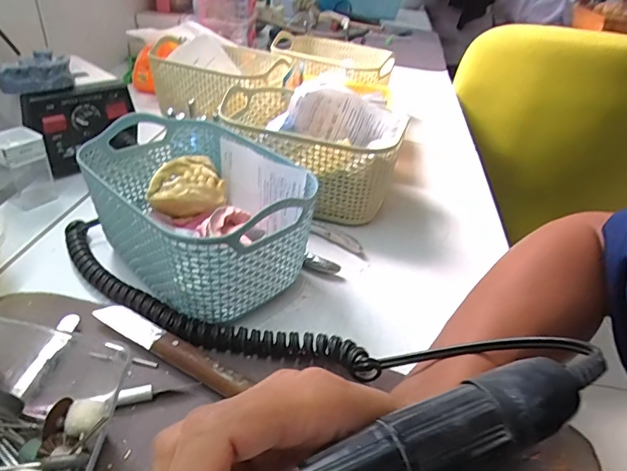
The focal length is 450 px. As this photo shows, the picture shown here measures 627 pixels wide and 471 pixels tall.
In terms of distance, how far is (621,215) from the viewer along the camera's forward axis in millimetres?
319

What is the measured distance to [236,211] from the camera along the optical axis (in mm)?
352

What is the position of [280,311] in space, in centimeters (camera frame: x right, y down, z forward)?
(-2.4, 5.6, 33.0)

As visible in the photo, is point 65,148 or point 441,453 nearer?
point 441,453

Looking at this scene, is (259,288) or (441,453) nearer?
(441,453)

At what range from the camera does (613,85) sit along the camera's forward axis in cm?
74.8

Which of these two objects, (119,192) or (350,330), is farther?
(119,192)

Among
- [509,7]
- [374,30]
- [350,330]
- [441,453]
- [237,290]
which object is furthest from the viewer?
[509,7]

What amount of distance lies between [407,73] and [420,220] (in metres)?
0.57

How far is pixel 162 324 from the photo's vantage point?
0.971 ft

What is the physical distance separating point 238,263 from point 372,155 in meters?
0.16

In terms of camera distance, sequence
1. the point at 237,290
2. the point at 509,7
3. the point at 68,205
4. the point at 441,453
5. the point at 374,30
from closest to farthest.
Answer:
the point at 441,453, the point at 237,290, the point at 68,205, the point at 374,30, the point at 509,7

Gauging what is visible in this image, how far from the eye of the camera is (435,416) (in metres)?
0.15

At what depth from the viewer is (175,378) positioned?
270 mm

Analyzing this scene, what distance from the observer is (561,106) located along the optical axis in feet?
2.67

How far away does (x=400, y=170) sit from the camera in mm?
526

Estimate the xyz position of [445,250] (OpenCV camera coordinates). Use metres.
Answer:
(0.119, 0.013, 0.408)

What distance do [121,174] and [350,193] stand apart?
0.19 m

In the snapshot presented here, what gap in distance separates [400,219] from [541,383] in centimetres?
29.6

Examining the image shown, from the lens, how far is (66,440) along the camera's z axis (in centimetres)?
21.6

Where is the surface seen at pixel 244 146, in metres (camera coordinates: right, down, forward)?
(-0.056, -0.072, 0.363)

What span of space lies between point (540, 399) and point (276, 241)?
175 mm

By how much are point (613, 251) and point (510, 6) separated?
1905mm
